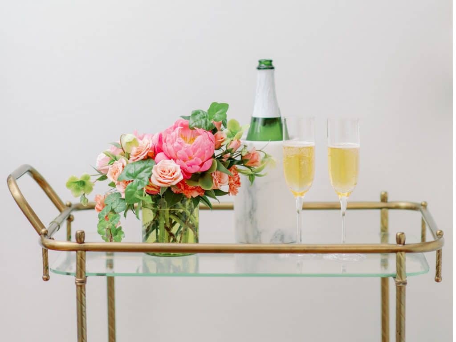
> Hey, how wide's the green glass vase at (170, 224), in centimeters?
10
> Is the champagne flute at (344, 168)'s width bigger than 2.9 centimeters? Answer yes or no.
yes
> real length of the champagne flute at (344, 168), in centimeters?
24
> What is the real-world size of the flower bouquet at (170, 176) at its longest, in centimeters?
32
